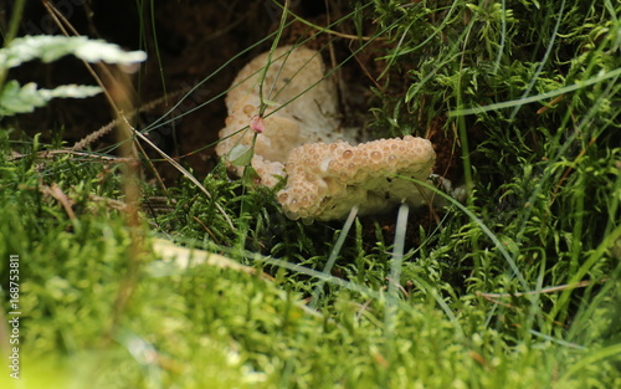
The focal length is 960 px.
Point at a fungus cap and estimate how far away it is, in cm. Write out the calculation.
Pixel: (355, 177)
Endpoints: (278, 192), (434, 162)
Size in pixels = √((434 - 278)² + (192 - 162)²) = 159 px
Physical size ≈ 6.2 cm
Depth = focal length · physical size / size in pixels = 960 · 6.2 / 159 = 37.4 cm
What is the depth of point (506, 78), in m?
0.377
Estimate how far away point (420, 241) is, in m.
0.393
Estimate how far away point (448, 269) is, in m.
0.376
